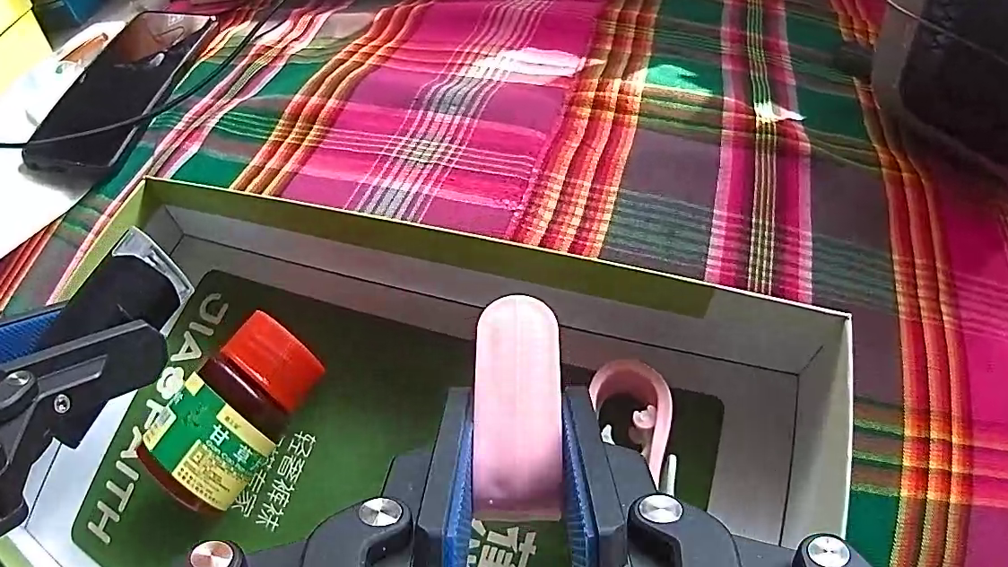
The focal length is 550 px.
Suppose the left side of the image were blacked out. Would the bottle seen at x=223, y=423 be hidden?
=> Yes
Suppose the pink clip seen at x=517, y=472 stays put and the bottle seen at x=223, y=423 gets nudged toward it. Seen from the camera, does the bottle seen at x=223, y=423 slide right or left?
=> Right
